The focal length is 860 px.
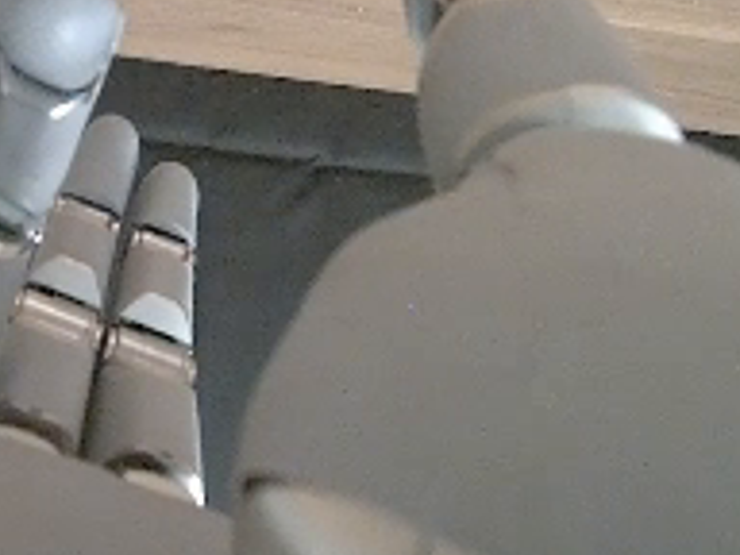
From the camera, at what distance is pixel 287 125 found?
1.874ft

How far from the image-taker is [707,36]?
479mm

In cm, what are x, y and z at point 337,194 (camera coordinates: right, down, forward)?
(-2.5, -5.0, 58.0)

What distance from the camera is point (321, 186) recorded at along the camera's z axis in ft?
1.890

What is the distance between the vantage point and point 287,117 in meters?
0.571

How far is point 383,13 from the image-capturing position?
450mm

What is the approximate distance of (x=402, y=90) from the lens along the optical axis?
59.5cm

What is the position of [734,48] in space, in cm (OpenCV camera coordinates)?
(16.8, -10.6, 49.6)

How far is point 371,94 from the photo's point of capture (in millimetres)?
594

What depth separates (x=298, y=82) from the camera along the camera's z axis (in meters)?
0.576

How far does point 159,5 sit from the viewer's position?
44.0 centimetres
